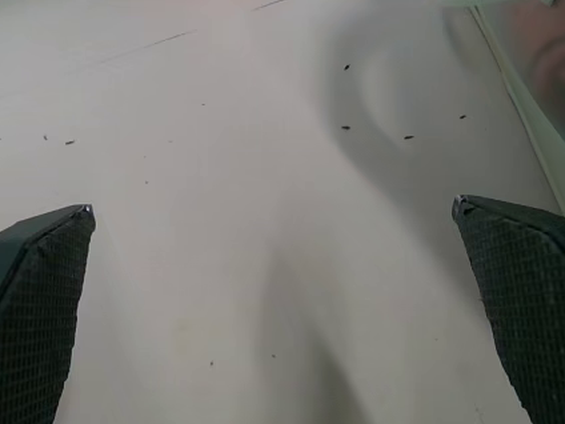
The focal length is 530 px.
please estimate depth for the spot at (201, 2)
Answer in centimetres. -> The camera is 35 centimetres from the spot at (201, 2).
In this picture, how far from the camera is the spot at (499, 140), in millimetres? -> Roughly 222 millimetres from the viewpoint.
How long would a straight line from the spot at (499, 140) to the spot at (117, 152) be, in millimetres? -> I get 160 millimetres.
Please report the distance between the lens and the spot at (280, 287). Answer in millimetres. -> Its depth is about 169 millimetres.
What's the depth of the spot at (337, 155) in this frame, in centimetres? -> 22 centimetres or so.
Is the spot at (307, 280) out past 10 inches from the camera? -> No.
